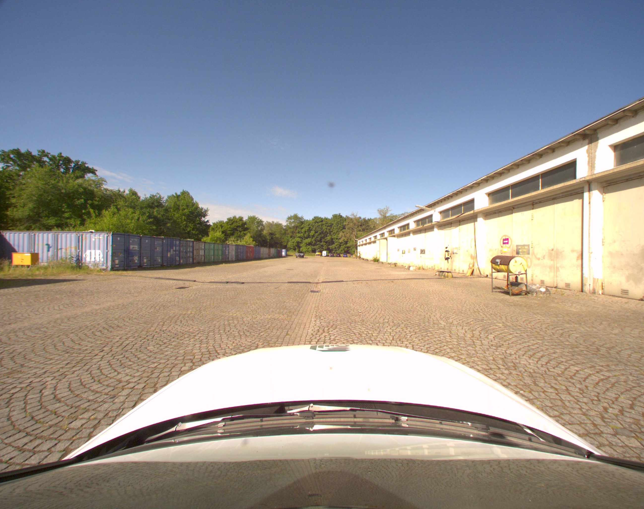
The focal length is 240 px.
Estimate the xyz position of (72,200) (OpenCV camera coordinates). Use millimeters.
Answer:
(-34819, -7522, 34462)

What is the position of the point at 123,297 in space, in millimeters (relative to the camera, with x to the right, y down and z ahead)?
(-6921, 1484, 8606)

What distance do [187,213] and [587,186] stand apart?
63.2 meters

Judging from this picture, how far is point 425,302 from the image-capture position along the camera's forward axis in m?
7.31

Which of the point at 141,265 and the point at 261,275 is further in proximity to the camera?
the point at 141,265

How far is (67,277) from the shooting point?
13182 millimetres

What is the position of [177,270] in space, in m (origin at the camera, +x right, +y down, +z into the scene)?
(-11.54, 1.24, 19.53)

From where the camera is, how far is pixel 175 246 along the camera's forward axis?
2306 centimetres

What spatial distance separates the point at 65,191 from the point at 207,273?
1287 inches

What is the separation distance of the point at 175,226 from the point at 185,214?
6710 millimetres

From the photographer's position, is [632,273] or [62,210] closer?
[632,273]

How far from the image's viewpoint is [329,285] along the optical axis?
1205cm

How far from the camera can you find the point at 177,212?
59.3m

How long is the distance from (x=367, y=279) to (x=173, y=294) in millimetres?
9445

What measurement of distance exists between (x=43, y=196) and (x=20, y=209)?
3.87 meters

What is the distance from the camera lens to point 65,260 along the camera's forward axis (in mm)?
15672

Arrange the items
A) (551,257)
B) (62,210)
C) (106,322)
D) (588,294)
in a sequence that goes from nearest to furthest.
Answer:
(106,322) → (588,294) → (551,257) → (62,210)

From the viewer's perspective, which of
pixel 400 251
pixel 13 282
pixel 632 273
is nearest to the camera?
pixel 632 273

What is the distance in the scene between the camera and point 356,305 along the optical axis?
723 cm

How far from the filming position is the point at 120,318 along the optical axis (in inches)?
218

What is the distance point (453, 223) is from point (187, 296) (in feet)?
56.5

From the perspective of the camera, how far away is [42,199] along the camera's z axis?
32.5m

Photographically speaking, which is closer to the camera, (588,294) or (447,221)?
(588,294)
